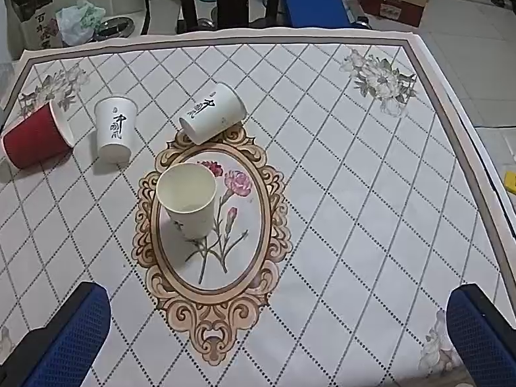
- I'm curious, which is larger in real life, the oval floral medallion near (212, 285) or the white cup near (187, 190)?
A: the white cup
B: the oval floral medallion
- B: the oval floral medallion
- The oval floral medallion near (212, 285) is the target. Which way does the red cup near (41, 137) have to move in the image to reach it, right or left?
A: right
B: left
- A: right
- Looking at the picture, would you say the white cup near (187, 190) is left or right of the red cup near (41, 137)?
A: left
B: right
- B: right
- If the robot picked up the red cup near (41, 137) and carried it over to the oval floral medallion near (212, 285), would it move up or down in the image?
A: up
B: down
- B: down
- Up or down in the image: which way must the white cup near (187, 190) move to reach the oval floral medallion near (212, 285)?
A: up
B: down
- B: down
